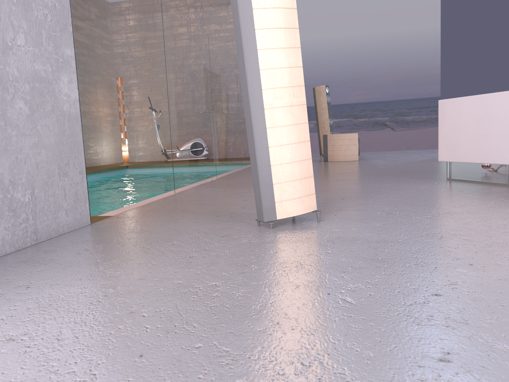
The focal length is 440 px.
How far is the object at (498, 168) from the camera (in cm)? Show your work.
Endpoints: (486, 169), (506, 167)
Physical size ≈ 21.1 cm
Apparent size = √((506 − 486)² + (169 − 167)²) = 20 px
Depth = focal length × physical size / apparent size = 440 × 21.1 / 20 = 464.2 cm
